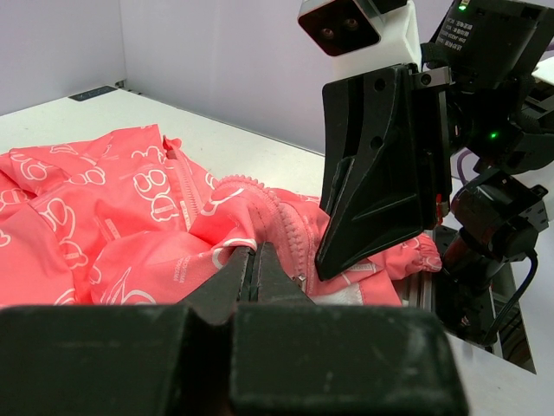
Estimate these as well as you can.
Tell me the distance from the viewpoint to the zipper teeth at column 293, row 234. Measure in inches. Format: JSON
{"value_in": 6.6}
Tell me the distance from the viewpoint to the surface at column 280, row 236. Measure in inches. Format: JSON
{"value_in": 6.2}
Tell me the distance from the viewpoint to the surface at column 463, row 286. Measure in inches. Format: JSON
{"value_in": 17.1}
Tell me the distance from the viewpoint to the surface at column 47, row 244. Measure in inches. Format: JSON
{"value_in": 11.9}
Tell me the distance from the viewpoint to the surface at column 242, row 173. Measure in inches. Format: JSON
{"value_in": 22.9}
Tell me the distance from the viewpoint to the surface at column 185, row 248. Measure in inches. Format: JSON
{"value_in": 6.0}
